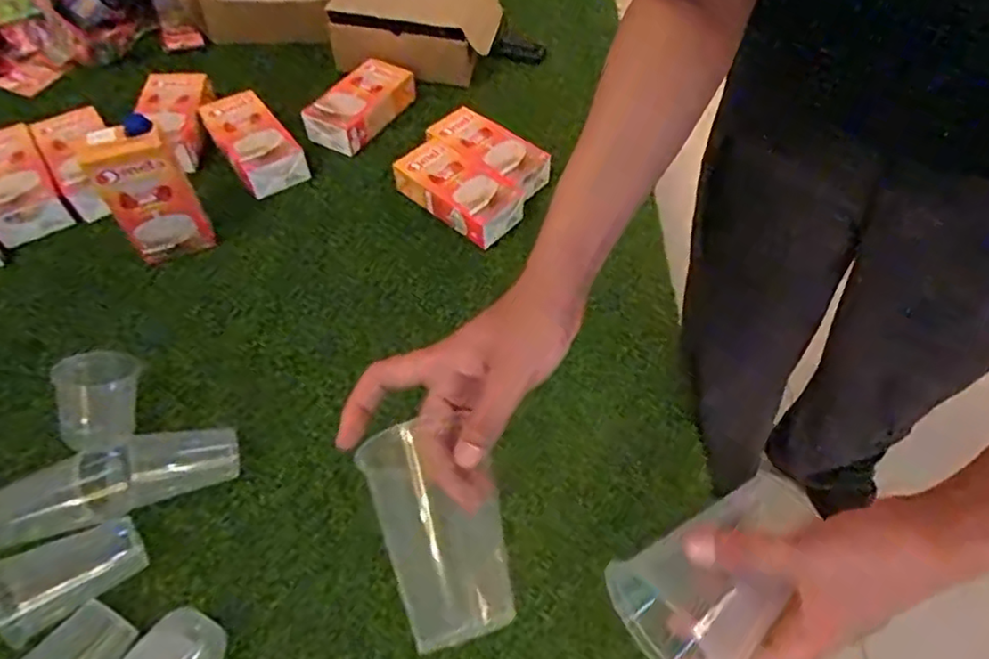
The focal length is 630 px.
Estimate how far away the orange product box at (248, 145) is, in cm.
105.3
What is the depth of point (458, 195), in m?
0.982
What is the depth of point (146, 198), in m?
0.837
